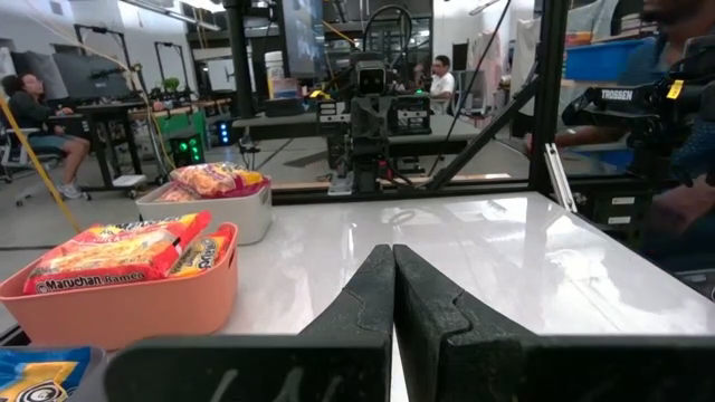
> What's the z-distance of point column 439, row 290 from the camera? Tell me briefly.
0.075m from the camera.
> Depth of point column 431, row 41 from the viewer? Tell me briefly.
4.576m.
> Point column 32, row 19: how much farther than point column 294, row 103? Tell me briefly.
Depth difference is 2.686m.
